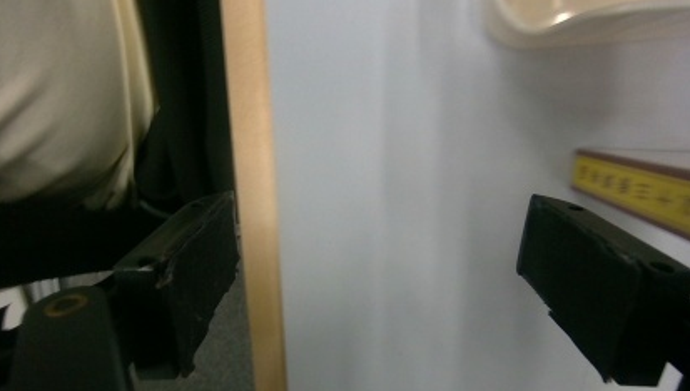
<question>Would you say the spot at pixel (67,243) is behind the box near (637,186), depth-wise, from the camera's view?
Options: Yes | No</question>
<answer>Yes</answer>
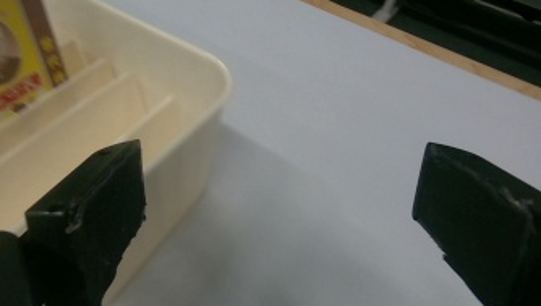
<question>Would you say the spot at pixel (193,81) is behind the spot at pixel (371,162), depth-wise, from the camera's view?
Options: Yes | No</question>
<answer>No</answer>
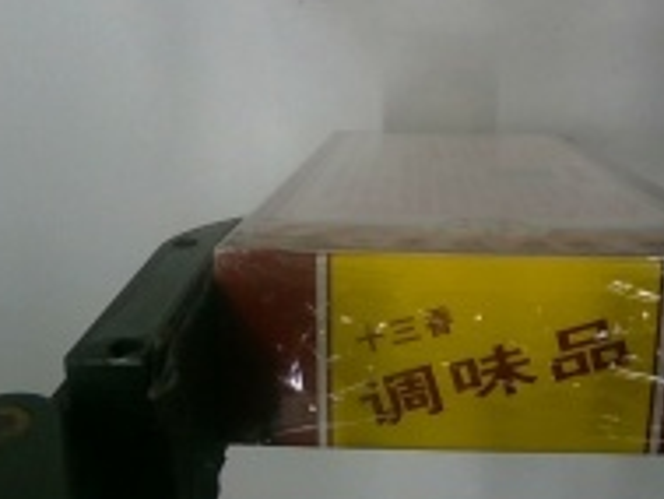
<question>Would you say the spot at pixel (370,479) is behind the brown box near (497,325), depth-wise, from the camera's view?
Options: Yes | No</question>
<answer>Yes</answer>
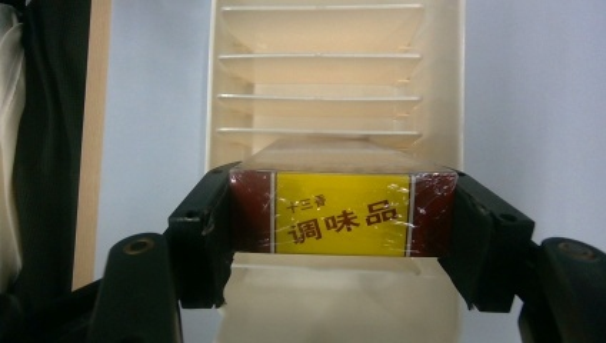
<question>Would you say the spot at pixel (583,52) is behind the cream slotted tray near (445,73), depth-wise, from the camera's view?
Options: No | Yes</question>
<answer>Yes</answer>
